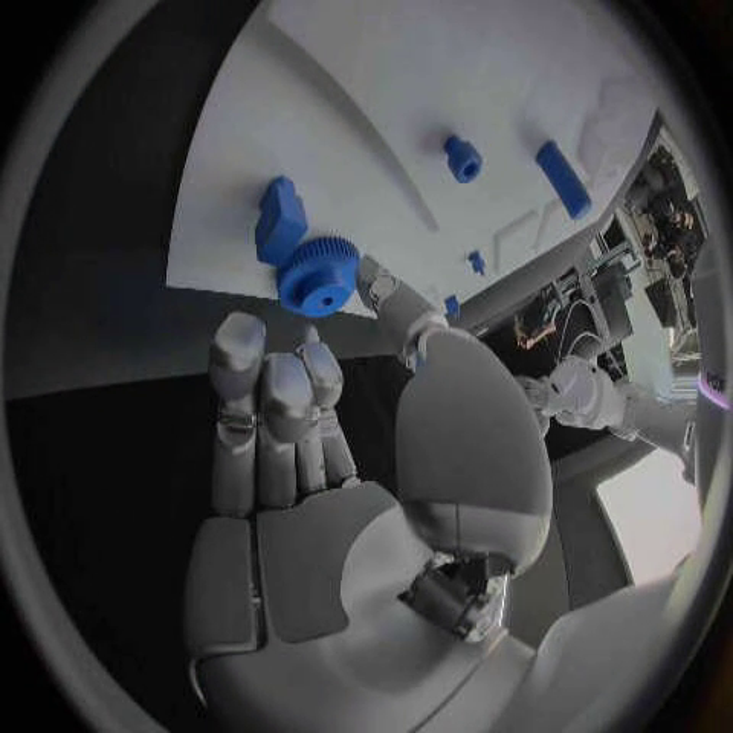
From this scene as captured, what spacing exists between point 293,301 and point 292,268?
0.026 metres

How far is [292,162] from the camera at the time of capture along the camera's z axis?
6.5 centimetres

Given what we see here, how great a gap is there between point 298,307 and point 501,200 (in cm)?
16.1

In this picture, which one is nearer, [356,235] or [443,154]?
[443,154]

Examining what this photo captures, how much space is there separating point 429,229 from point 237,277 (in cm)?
13.5

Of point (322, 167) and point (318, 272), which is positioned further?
point (318, 272)

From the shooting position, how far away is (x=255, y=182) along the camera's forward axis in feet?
0.215

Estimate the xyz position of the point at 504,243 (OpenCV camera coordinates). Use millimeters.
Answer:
(149, -101, 168)

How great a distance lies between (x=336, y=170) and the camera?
0.075 meters

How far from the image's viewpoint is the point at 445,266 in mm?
196

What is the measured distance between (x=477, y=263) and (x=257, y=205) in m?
0.202

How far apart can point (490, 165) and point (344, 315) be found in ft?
0.586

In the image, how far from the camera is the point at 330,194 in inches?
3.40

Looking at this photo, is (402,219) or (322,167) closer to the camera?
(322,167)

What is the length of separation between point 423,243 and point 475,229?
0.052 m

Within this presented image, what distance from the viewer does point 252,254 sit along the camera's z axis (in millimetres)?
99

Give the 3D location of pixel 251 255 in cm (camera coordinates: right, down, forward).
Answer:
(-6.1, -4.9, 9.9)

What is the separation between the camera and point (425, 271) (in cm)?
19.2

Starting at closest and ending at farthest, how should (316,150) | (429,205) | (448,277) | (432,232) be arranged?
(316,150), (429,205), (432,232), (448,277)

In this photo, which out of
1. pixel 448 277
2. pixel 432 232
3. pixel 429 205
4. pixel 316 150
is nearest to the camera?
pixel 316 150

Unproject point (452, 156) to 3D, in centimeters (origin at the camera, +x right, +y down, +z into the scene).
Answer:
(3.6, -6.6, 6.0)

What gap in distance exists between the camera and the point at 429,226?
132mm

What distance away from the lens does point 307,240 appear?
0.108 meters
